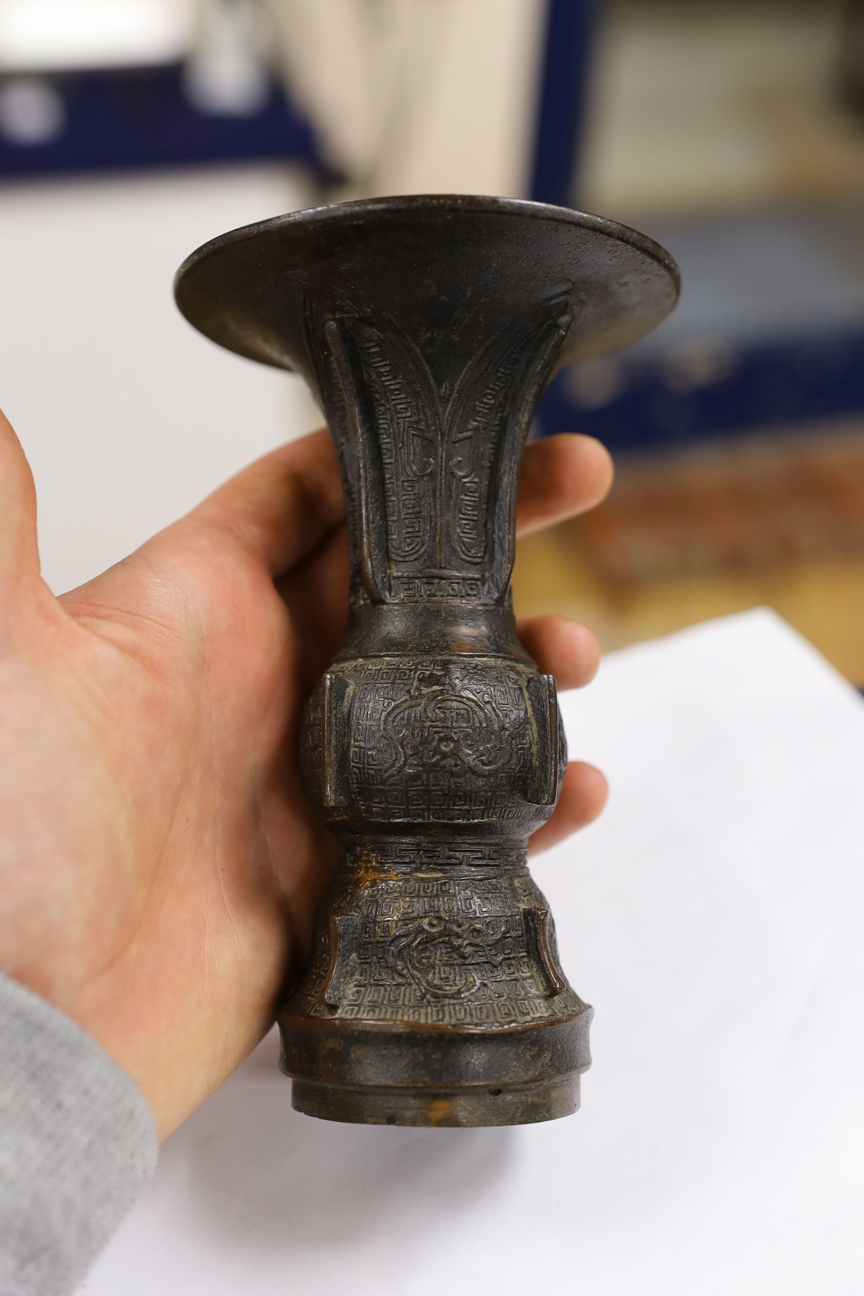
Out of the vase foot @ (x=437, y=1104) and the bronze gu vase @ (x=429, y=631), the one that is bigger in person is the bronze gu vase.
